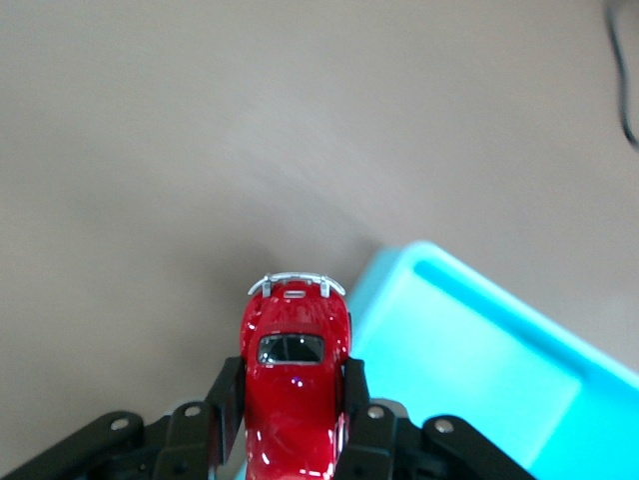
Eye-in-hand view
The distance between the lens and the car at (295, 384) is 0.13 metres.
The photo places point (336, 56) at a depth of 0.31 metres.
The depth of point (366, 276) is 0.32 metres.
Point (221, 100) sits 0.31 metres from the camera.
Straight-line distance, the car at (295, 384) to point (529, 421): 0.31 metres.
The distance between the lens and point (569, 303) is 0.34 metres.
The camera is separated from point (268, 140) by 0.31 metres.
